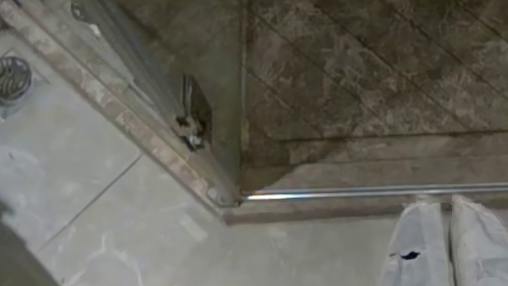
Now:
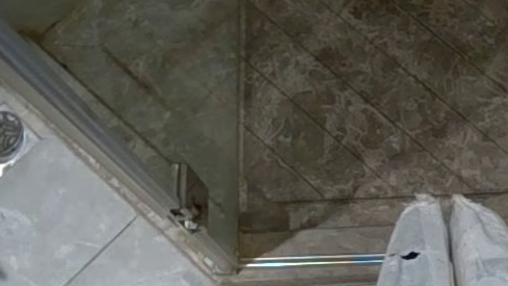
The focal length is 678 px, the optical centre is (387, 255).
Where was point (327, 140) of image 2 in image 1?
[326, 82]
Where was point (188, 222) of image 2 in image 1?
[193, 137]
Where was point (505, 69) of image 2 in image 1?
[498, 14]
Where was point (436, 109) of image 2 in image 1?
[432, 52]
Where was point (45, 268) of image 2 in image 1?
[52, 205]
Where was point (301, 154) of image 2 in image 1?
[301, 95]
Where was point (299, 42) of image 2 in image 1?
out of view
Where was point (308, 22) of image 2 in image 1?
out of view
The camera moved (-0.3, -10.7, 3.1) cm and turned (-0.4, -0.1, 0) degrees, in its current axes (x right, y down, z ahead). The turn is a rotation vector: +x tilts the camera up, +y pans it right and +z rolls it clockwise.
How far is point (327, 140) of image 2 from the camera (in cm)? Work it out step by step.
In image 1: (326, 82)
Lens distortion: small
Corrected for the turn = (326, 82) rotated by (0.4, 0.1, 0) degrees = (327, 77)
Disparity in y = 77 - 140 = -63 px
Pixels from centre = 77 - 255 = -178 px
Depth = (focal length × move down - pixels from centre × move ahead) / disparity = (678 × (-10.7) - (-178) × 3.1) / (-63) = (-7254.6 - (-551.8)) / (-63) = -6702.8 / (-63) = 106.4 cm
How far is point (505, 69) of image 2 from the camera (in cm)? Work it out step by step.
In image 1: (498, 14)
Lens distortion: small
Corrected for the turn = (498, 14) rotated by (0.4, 0.1, 0) degrees = (499, 9)
Disparity in y = 9 - 69 = -60 px
Pixels from centre = 9 - 255 = -246 px
Depth = (focal length × move down - pixels from centre × move ahead) / disparity = (678 × (-10.7) - (-246) × 3.1) / (-60) = (-7254.6 - (-762.6)) / (-60) = -6492 / (-60) = 108.2 cm
